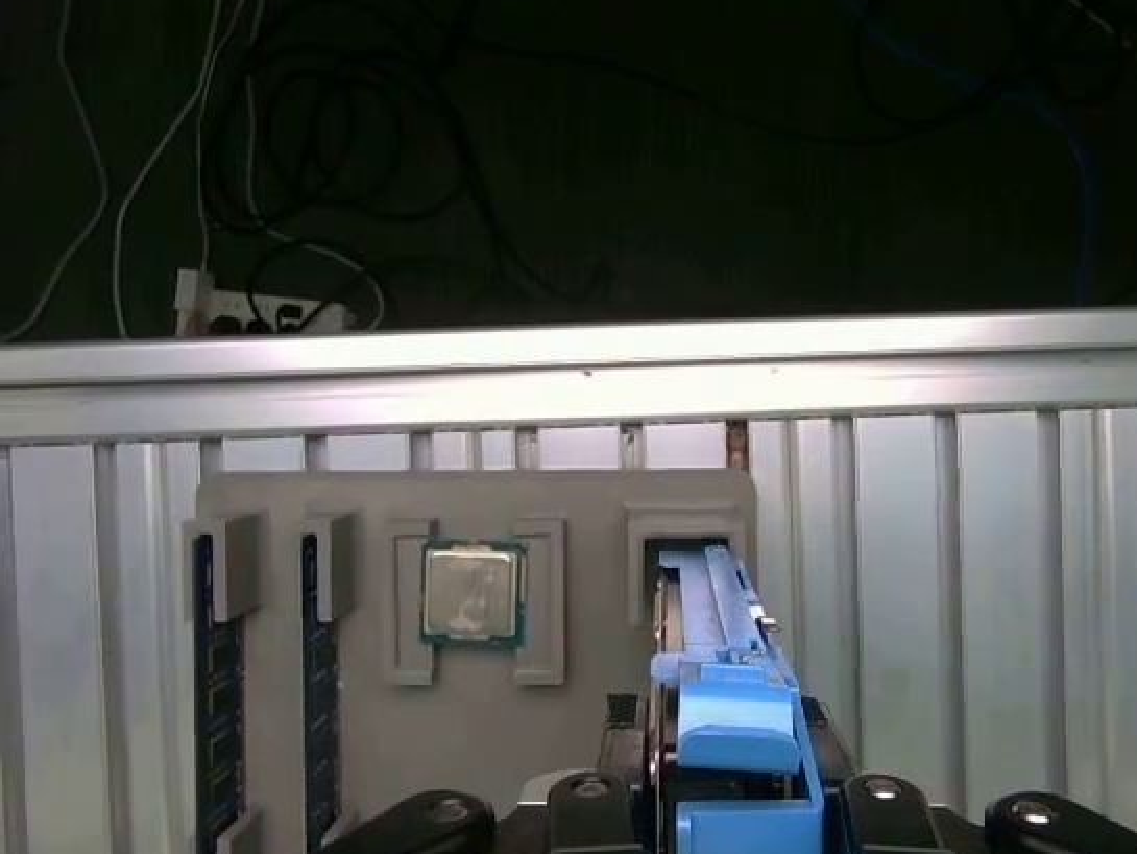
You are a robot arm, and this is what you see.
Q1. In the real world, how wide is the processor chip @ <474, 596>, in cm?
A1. approx. 3.5 cm

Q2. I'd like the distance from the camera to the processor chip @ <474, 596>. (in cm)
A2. approx. 29.3 cm

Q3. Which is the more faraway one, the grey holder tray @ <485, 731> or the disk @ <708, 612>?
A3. the grey holder tray

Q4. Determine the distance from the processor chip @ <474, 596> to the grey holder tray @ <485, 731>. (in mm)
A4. approx. 55 mm

